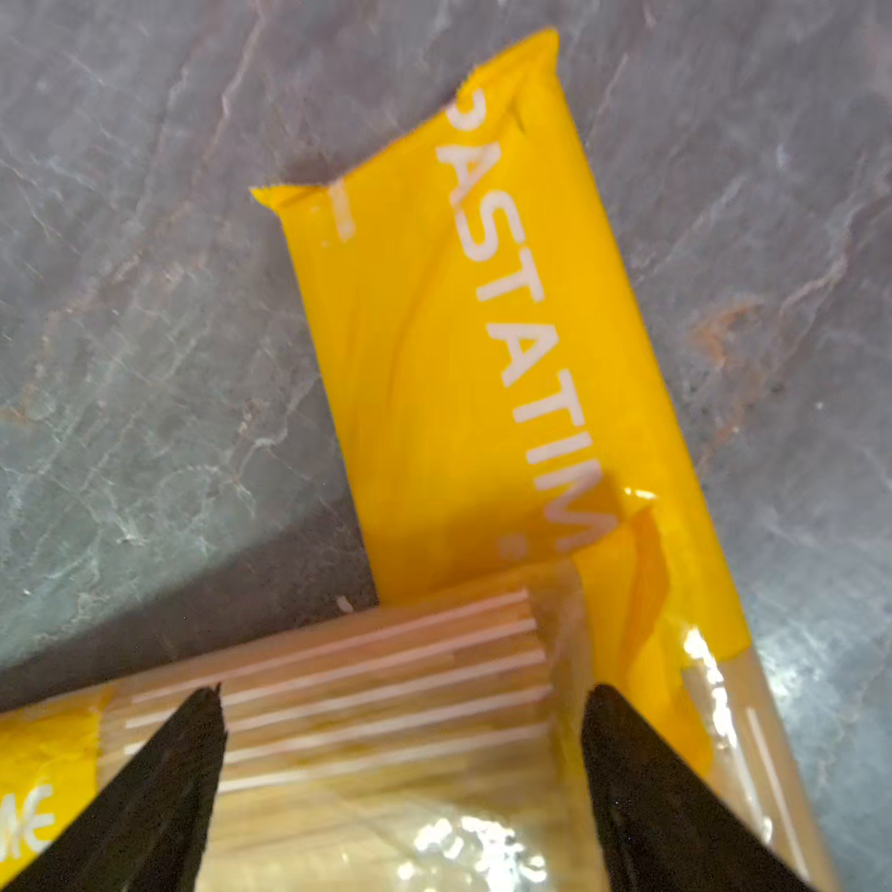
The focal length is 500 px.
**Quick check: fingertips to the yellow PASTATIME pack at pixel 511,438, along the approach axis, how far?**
Around 5 centimeters forward.

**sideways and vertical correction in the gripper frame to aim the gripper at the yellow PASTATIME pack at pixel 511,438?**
Shift 3 centimeters right and 3 centimeters up.

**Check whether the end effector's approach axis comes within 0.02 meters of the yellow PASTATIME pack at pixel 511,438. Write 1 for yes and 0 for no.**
0

